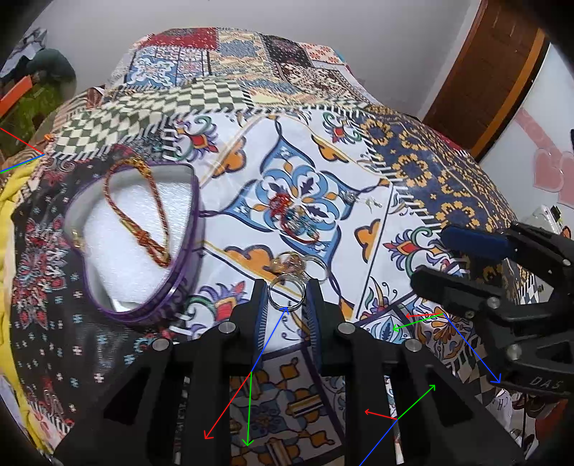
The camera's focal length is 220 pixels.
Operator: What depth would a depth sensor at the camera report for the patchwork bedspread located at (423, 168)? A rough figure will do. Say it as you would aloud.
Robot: Nineteen centimetres
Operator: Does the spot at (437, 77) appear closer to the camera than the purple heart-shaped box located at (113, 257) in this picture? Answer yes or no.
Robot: No
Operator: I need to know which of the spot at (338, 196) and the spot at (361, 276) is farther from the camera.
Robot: The spot at (338, 196)
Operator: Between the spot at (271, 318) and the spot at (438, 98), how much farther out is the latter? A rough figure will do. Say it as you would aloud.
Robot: One hundred thirty-one centimetres
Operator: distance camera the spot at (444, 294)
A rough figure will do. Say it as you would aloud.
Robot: Nine centimetres
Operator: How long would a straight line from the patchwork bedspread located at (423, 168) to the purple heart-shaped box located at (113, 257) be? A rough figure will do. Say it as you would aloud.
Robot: Twenty-seven centimetres
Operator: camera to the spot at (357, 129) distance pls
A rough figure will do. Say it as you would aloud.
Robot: Twenty-two centimetres
